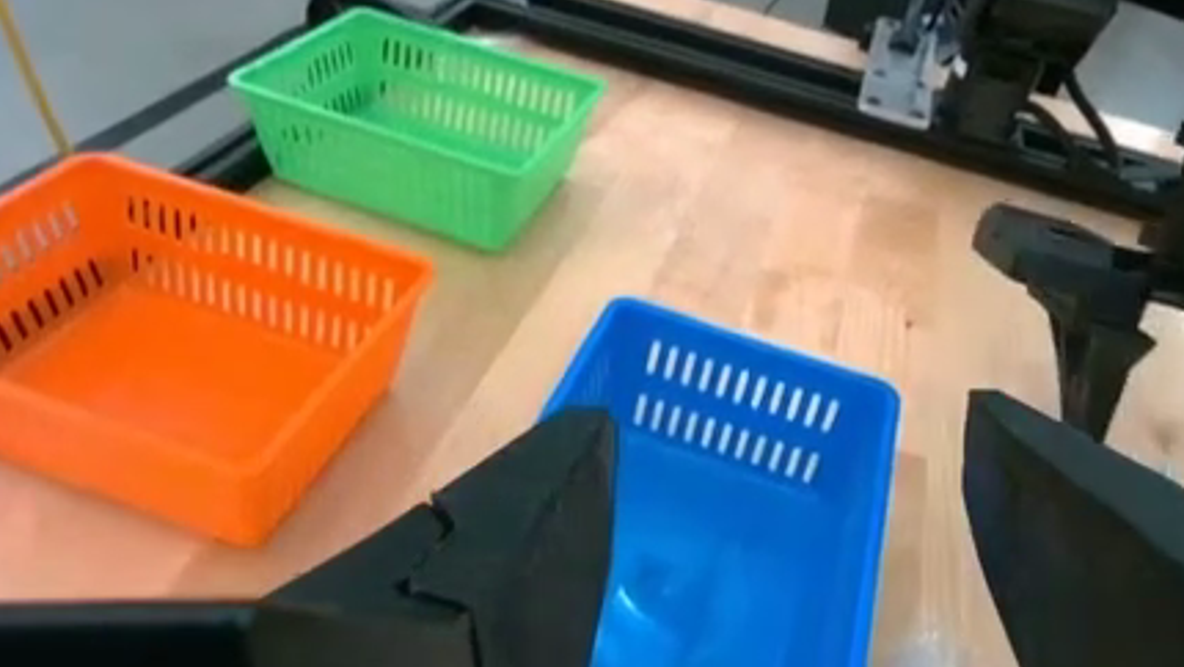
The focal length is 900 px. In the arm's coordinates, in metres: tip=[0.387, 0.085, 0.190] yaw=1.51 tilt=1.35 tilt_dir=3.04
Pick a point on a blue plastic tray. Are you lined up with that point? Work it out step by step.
Blue plastic tray: pixel (755, 425)
Where the gripper would land if lowered vertically: below the picture
Error right in the picture ≈ 0.038 m
Error up in the picture ≈ 0.173 m
Picture right, in the arm's axes = (cos(yaw), sin(yaw)) = (cos(1.51), sin(1.51)) = (0.061, 0.998)
Picture up, in the arm's axes = (-sin(yaw), cos(yaw)) = (-0.998, 0.061)
Move = error right · picture right + error up · picture up = 0.038 · (0.061, 0.998) + 0.173 · (-0.998, 0.061) = (-0.170, 0.048) m
New position = tip + move = (0.387, 0.085) + (-0.170, 0.048) = (0.217, 0.133) m
Length of the move = √((-0.170)² + 0.048²) = 0.177 m
Lined up (within 0.02 m)? 0.177 ≥ 0.02, so no
